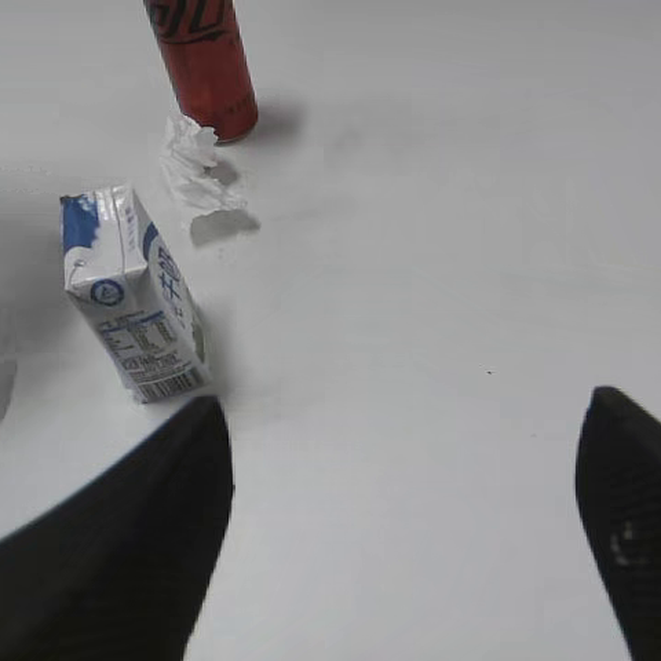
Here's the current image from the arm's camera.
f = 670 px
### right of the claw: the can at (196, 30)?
no

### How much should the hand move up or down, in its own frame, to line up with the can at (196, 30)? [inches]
2.1 inches up

